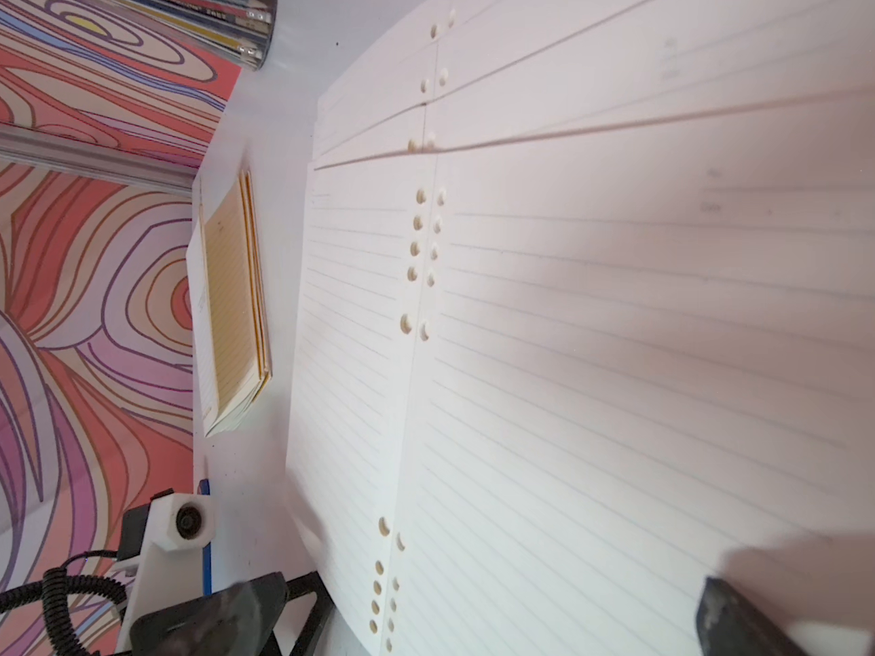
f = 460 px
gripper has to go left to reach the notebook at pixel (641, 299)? no
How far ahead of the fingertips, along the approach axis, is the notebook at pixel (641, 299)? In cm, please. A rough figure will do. Around 5 cm forward.
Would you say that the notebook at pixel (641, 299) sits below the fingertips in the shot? No.
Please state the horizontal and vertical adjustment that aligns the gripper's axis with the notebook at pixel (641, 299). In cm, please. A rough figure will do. Move 4 cm right and 5 cm up.
